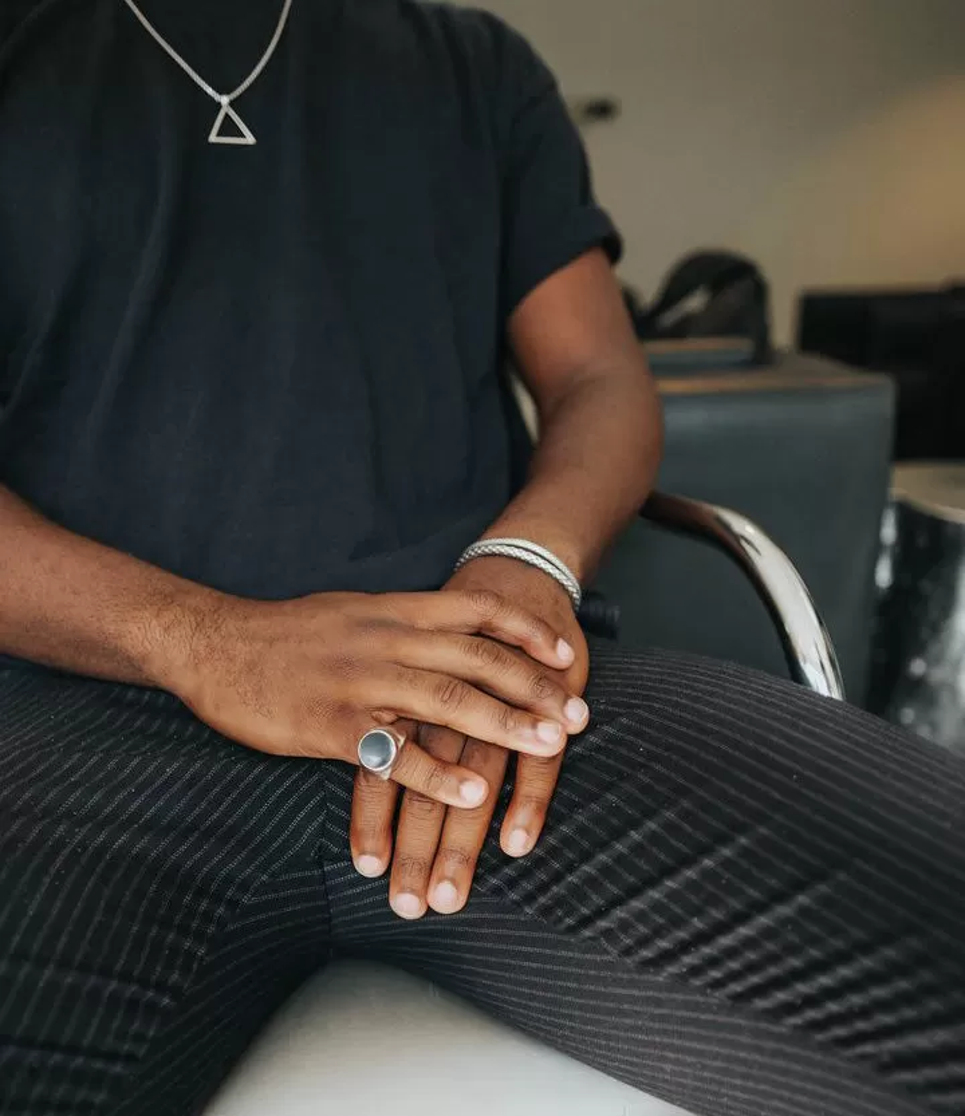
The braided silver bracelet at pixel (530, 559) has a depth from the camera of 89.7 cm.
